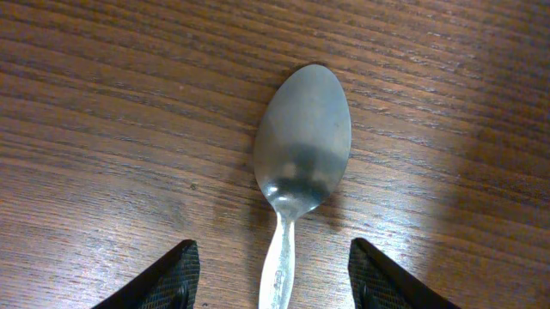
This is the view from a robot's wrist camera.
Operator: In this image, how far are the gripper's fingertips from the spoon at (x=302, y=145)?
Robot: About 1.6 inches.
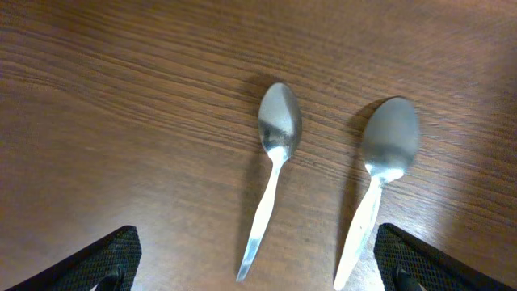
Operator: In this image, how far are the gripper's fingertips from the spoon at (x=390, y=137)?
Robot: About 3.6 inches.
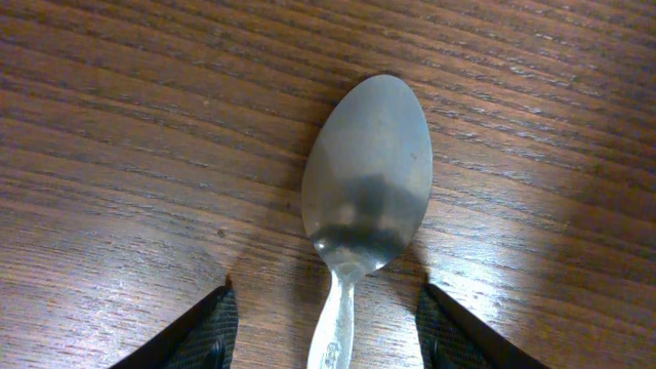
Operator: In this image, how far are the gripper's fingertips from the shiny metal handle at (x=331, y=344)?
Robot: About 0.5 inches.
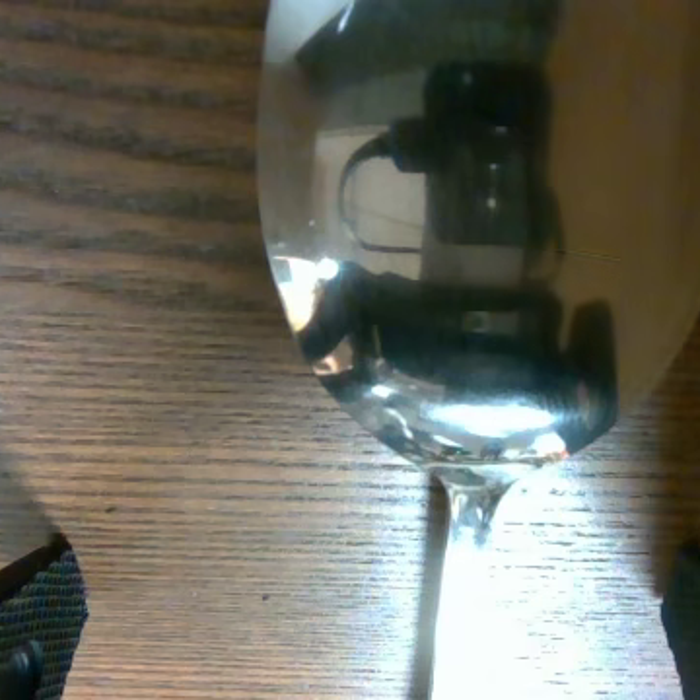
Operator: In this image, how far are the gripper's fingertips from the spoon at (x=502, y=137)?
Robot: About 2.7 inches.
